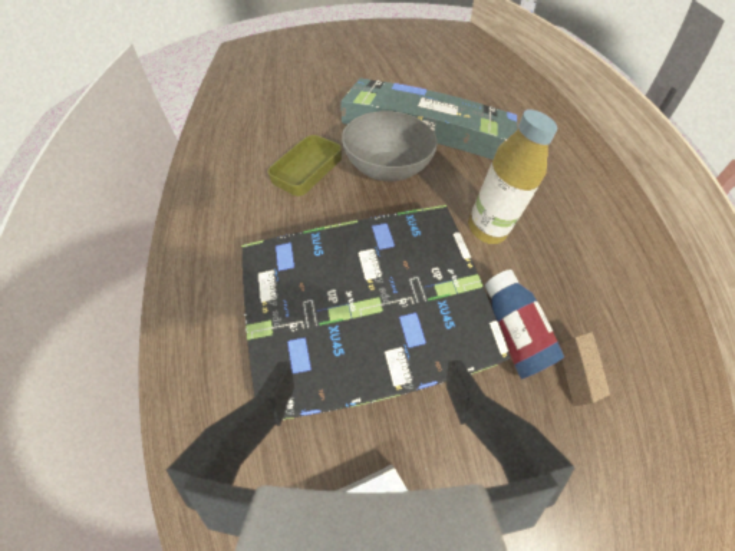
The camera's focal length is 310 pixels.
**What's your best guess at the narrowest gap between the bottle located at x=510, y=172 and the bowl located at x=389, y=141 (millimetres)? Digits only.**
64

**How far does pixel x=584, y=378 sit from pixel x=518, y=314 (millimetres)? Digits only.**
92

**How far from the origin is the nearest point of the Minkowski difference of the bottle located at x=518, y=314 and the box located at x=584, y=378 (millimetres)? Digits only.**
18

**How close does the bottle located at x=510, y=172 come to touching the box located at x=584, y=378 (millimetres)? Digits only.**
127

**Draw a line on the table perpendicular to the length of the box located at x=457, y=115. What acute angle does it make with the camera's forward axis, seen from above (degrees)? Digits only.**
18

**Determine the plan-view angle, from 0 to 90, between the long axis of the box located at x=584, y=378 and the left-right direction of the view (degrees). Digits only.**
82

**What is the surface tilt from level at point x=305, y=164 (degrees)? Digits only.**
0

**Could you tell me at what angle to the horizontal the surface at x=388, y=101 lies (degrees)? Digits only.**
1

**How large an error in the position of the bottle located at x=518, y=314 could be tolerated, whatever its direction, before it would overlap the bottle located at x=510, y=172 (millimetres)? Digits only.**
48

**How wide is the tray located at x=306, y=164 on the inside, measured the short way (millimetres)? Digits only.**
53

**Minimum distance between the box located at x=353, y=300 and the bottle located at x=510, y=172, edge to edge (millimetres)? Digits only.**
33

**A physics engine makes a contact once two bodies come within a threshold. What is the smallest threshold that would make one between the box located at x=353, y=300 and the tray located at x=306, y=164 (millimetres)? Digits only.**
78

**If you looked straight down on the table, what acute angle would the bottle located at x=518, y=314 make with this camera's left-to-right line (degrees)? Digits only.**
71

